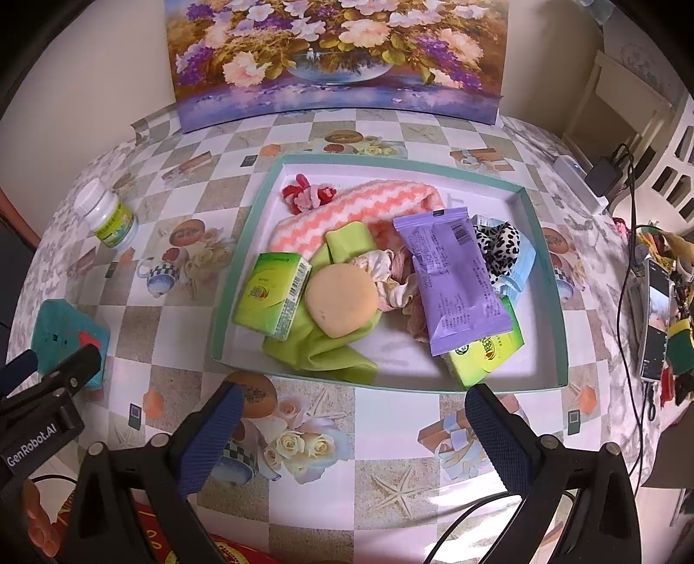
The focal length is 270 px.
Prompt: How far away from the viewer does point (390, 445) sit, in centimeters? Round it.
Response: It's roughly 18 centimeters from the lens.

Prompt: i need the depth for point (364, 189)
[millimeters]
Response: It's 231 millimeters away.

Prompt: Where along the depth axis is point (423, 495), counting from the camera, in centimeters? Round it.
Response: Estimated at 16 centimeters.

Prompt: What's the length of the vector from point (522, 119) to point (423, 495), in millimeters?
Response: Approximately 681 millimeters.

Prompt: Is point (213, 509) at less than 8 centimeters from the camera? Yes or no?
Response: no

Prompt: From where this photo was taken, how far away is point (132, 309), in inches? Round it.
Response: It's roughly 9 inches from the lens.

